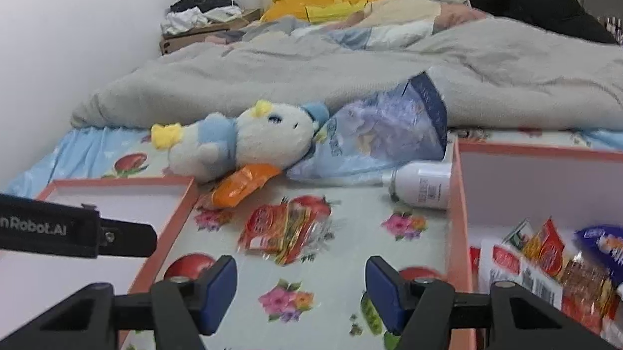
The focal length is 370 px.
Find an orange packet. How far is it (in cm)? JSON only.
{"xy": [243, 183], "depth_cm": 48.4}
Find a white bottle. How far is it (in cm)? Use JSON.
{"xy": [421, 178], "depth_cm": 44.6}
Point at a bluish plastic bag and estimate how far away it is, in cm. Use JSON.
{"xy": [387, 131], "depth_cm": 52.6}
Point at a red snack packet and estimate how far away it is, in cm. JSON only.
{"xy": [283, 228], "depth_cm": 45.4}
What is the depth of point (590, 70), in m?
0.62
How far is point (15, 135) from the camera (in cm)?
100.7
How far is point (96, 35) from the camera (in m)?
1.35
